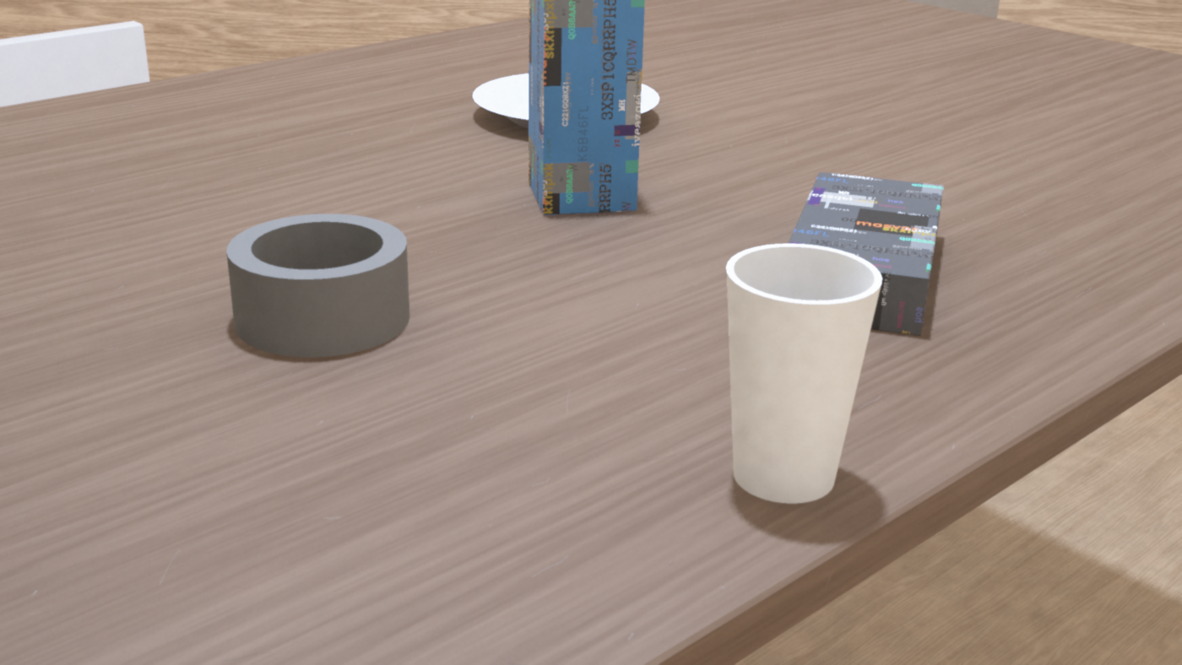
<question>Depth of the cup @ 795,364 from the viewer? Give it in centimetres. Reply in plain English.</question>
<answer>I'd estimate 58.3 cm.</answer>
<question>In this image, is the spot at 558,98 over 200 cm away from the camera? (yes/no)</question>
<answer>No</answer>
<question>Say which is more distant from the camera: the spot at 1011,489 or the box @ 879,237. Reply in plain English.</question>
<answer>The spot at 1011,489 is deeper.</answer>
